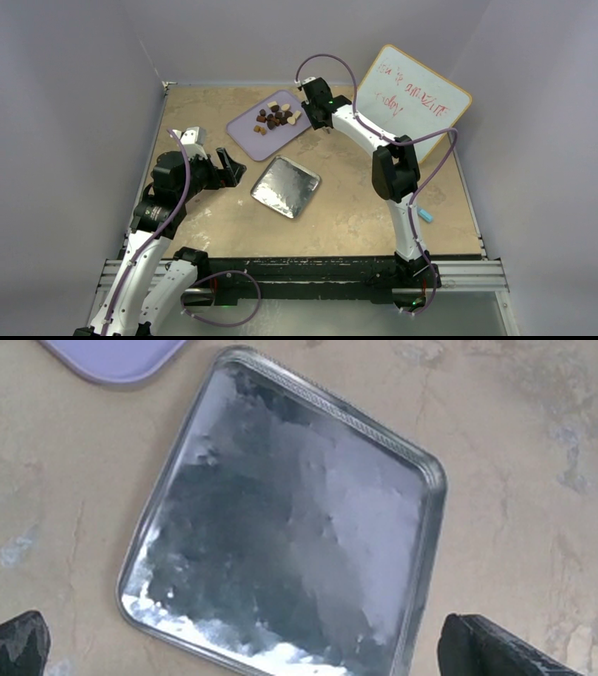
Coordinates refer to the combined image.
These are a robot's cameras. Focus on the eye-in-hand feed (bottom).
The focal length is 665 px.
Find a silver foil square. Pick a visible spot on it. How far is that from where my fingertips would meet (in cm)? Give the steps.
Where the fingertips would meet: at (257, 628), depth ≈ 14.8 cm
Silver foil square: at (284, 533), depth ≈ 40.7 cm
Ahead = object depth - fingertip depth = 40.7 - 14.8 = 25.9 cm
Right of the fingertips ≈ 0.3 cm
Down from the fingertips ≈ -1.4 cm
Distance = sqrt(ahead^2 + right^2 + down^2) = sqrt(25.9^2 + 0.3^2 + (-1.4)^2) = 25.9 cm
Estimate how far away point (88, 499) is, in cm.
36.5
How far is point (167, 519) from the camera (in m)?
0.38
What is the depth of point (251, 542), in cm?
39.7
